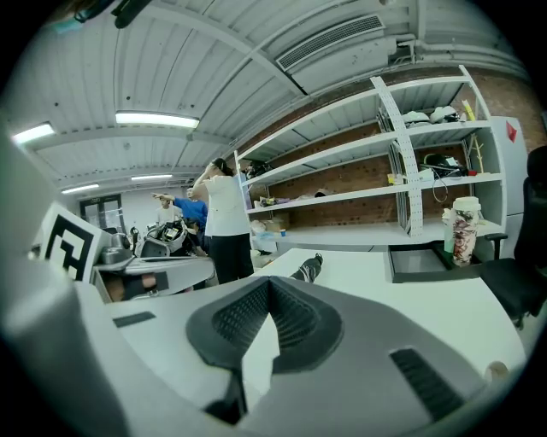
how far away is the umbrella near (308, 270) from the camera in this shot approximately 385 millimetres
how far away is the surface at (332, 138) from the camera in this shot approximately 1515 millimetres
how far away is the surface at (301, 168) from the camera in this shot approximately 1526 millimetres
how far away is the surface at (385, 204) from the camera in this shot approximately 1282 millimetres
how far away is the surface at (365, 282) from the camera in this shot approximately 319 millimetres
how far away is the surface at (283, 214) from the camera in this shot approximately 2021 millimetres
